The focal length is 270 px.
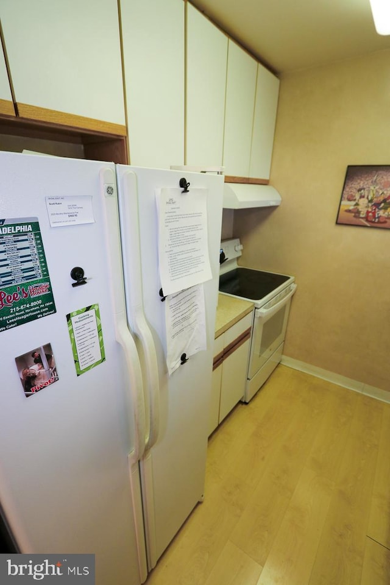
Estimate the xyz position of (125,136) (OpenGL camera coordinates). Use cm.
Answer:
(-29, 64, -112)

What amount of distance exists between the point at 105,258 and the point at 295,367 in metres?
2.55

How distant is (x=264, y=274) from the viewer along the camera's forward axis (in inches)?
102

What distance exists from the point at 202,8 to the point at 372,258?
1.94m

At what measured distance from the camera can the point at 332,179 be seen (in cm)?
217

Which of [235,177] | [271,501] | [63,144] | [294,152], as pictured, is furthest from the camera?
[294,152]

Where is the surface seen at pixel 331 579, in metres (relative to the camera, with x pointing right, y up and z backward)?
(0.64, -1.35, -1.28)

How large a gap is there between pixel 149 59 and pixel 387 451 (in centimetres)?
271

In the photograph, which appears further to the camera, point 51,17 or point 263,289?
point 263,289

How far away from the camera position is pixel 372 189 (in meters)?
2.02

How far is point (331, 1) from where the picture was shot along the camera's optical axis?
1.30 meters

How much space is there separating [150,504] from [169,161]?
59.7 inches

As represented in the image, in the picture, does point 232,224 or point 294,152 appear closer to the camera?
point 294,152

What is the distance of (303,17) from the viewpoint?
4.72ft

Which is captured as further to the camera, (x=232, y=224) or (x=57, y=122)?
(x=232, y=224)

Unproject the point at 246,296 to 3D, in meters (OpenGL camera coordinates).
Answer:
(0.39, -0.03, -2.05)

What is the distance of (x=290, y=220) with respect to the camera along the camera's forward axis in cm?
244

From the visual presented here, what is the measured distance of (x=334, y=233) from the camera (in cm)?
224

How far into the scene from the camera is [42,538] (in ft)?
2.29

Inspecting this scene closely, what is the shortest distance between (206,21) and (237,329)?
1.68 m

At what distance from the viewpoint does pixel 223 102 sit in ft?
5.26

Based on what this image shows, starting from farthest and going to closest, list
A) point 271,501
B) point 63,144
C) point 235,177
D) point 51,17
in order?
1. point 235,177
2. point 271,501
3. point 63,144
4. point 51,17

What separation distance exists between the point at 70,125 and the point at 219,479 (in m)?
2.01
